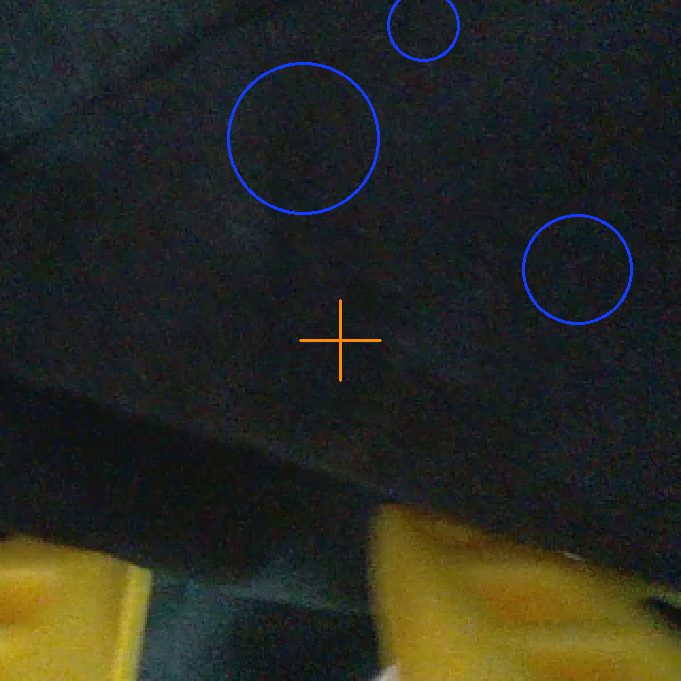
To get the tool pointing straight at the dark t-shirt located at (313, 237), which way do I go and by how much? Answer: 0.7 cm to the right, then 4.6 cm up
